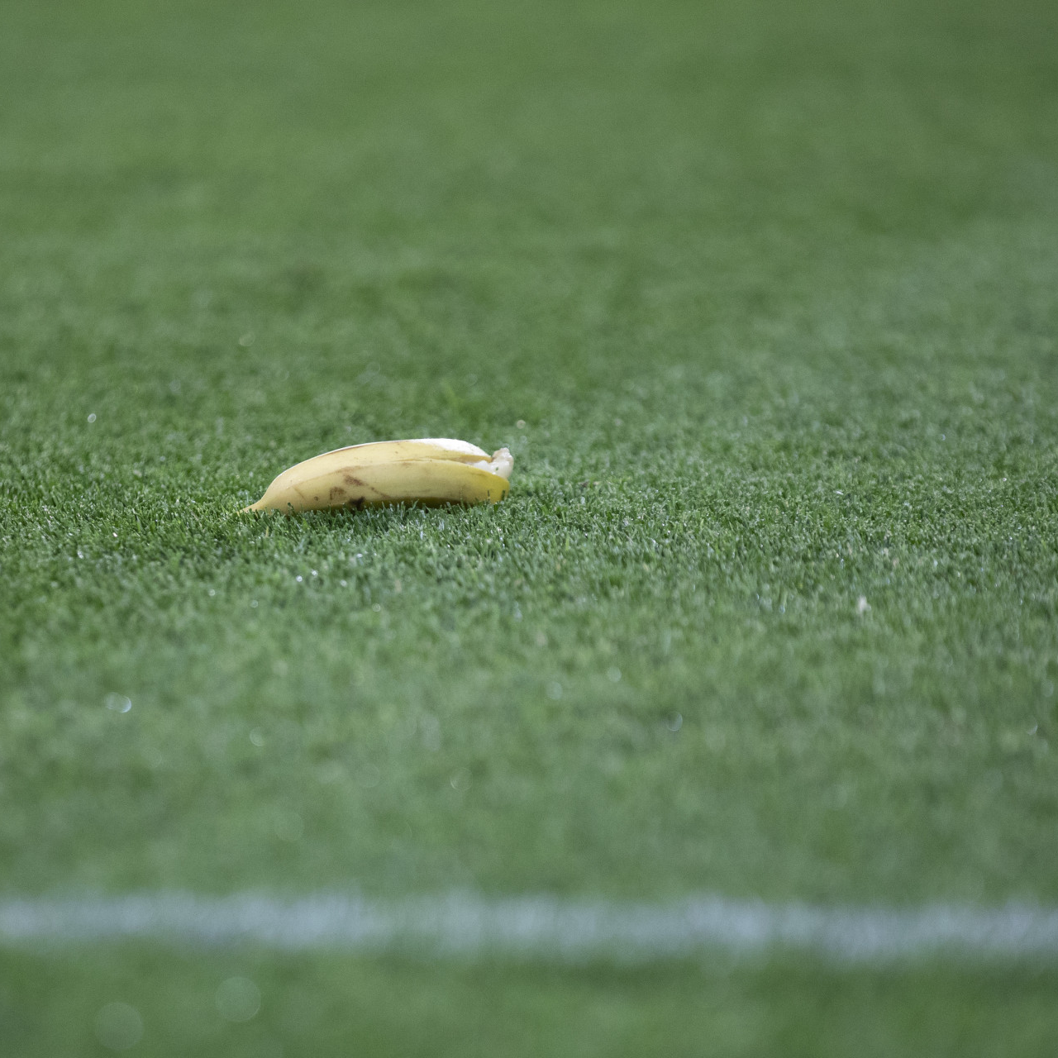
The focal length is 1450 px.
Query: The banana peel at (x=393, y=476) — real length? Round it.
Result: 0.16m
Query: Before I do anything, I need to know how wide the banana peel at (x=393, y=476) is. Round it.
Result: 0.04m
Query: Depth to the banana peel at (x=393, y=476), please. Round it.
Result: 0.86m
